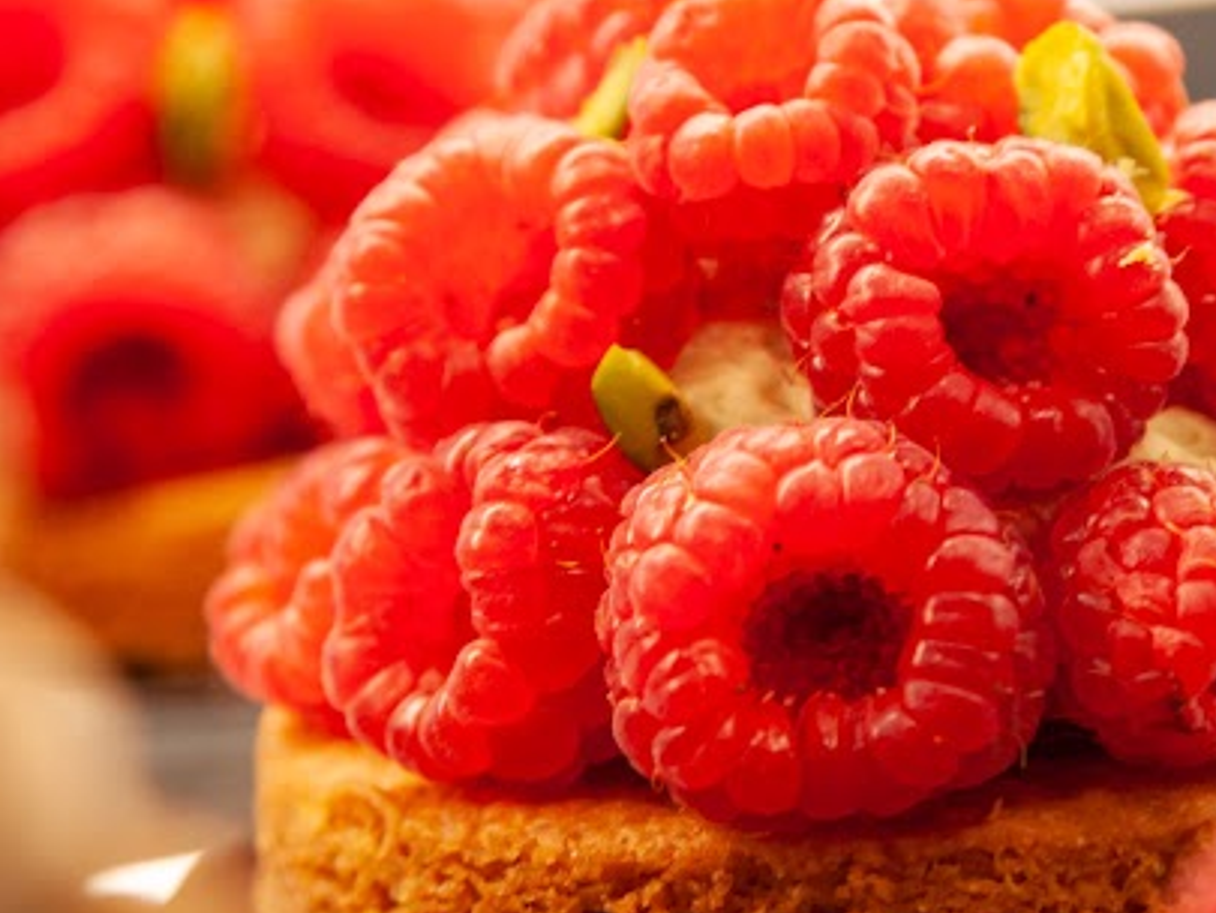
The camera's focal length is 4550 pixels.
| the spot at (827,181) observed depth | 234 mm. |
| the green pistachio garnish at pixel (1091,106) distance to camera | 235 mm. |
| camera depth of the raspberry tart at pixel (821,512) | 224 mm. |
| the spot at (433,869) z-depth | 244 mm. |
